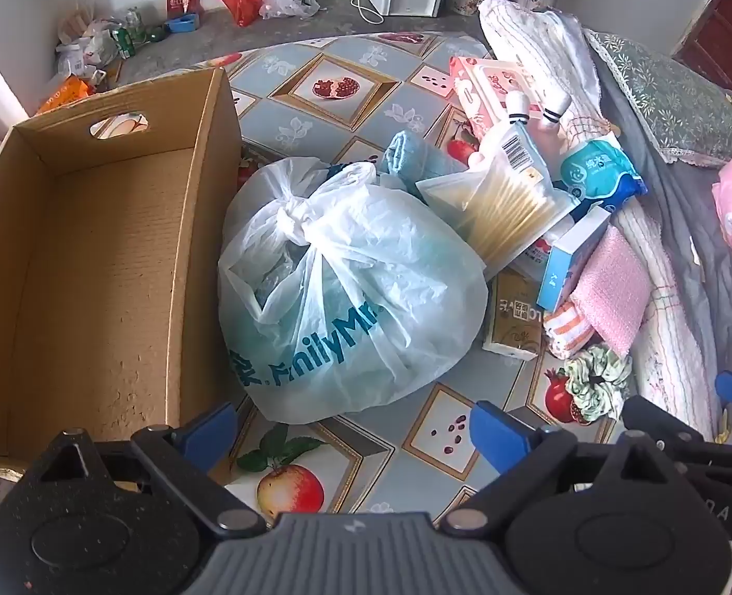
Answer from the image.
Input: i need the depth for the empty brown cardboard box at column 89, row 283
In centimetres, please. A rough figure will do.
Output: 34 centimetres
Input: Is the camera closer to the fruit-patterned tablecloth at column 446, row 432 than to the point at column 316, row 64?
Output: yes
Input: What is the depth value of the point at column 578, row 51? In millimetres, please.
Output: 462 millimetres
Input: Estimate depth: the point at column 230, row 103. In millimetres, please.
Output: 351 millimetres
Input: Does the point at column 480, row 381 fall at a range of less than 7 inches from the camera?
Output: no
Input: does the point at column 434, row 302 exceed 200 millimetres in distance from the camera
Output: yes
